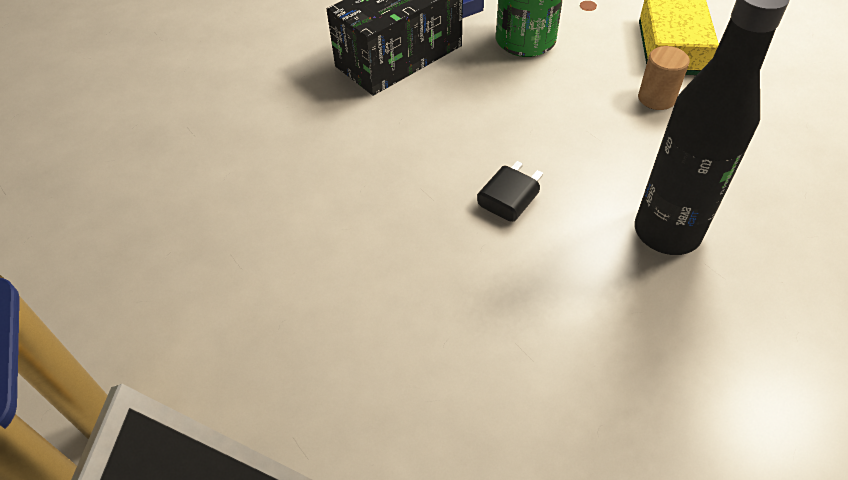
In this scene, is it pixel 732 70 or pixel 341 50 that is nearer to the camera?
pixel 732 70

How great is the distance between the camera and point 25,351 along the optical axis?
386 mm

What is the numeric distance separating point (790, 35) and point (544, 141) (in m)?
0.34

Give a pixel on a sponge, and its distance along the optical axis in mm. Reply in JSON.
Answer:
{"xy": [679, 30], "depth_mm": 723}

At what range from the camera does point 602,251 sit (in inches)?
23.27

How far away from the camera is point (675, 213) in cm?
54.8

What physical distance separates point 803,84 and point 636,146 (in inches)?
8.46

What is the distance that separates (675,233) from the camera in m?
0.56

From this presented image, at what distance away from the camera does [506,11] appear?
0.73 meters

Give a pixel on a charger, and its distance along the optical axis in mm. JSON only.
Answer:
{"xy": [509, 192], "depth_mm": 609}

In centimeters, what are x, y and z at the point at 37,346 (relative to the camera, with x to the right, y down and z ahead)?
(-22.3, 6.2, 39.1)

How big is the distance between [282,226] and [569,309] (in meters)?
0.27

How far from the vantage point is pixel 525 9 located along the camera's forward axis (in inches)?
27.97

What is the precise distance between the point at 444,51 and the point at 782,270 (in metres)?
0.41

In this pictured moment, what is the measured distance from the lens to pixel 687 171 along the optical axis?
51.3 cm

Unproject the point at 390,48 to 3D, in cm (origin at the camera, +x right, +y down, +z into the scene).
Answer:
(-3.5, -19.8, 70.0)

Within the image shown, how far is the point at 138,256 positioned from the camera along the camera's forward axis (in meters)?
0.60

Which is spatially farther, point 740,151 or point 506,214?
point 506,214

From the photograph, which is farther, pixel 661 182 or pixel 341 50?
pixel 341 50
